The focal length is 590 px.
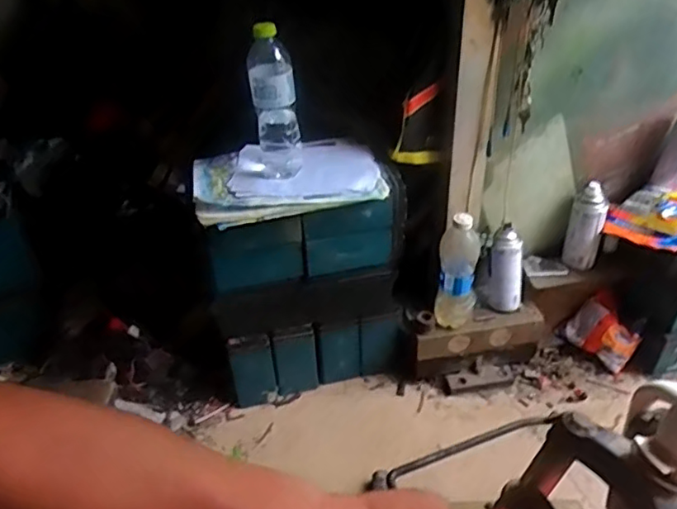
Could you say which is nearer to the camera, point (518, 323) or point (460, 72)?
point (460, 72)

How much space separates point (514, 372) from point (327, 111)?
81.5 cm

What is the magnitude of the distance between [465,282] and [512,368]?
0.767ft

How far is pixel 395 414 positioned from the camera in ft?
3.597

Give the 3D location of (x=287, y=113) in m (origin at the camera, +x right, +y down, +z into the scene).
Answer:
(-0.078, -0.218, 0.916)

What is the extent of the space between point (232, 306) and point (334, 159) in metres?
0.299

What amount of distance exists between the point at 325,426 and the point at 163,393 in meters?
0.303

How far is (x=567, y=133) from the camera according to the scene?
3.381ft

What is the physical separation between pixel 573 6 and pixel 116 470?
0.906 m

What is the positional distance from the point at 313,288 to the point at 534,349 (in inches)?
18.15

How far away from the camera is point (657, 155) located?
109.4 cm

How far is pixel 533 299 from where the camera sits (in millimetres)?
1131

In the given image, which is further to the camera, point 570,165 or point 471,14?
point 570,165

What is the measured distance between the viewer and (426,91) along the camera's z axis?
0.934 metres

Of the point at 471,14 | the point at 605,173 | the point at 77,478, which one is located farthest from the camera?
the point at 605,173

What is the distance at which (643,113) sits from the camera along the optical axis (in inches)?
41.47

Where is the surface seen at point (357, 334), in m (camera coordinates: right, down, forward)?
(0.034, 0.148, 1.099)

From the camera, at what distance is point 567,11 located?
913 millimetres

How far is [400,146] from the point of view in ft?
3.157

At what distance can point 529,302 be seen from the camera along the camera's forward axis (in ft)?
3.689

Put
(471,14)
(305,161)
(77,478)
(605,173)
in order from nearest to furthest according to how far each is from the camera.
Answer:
(77,478), (471,14), (305,161), (605,173)

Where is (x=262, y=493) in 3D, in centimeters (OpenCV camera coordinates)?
(-4.9, 15.3, 37.9)

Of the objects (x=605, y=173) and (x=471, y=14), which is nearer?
(x=471, y=14)
